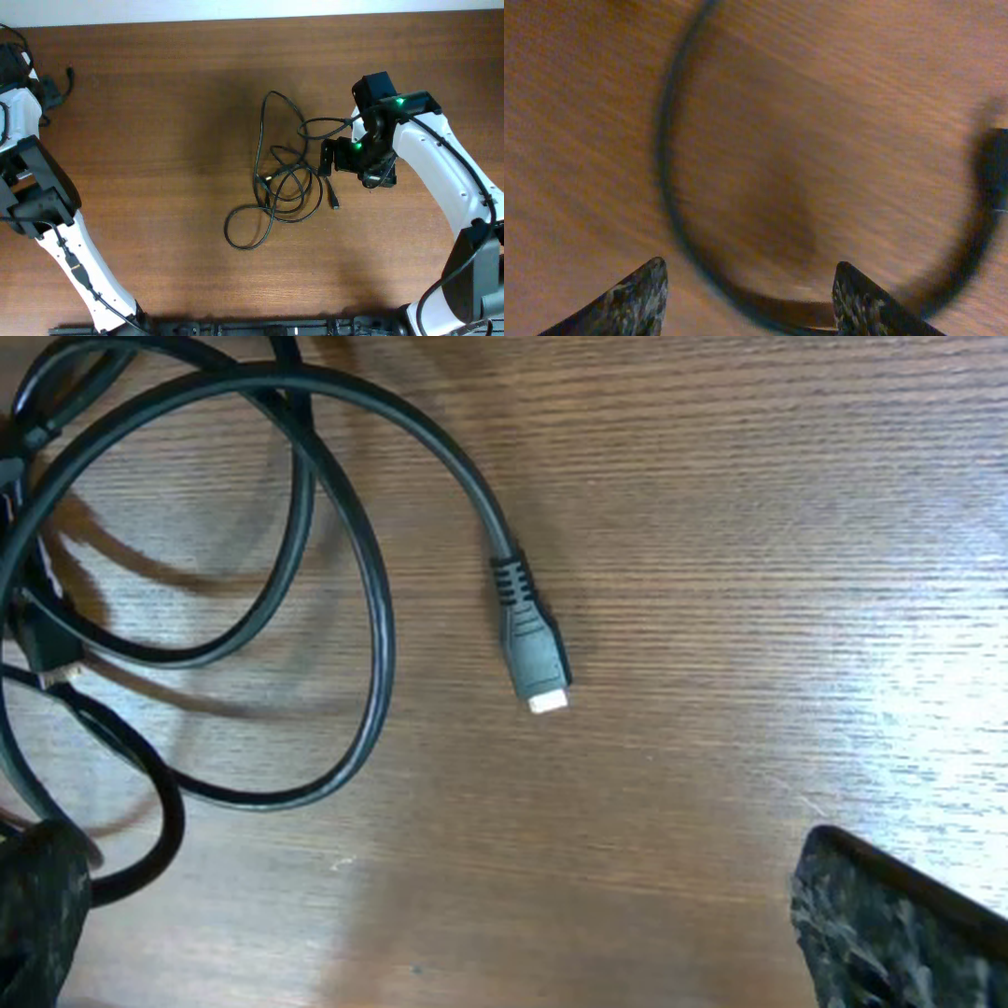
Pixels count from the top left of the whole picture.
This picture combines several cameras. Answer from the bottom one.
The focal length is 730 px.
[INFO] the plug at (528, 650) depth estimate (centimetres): 18.1
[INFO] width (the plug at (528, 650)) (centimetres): 1.4
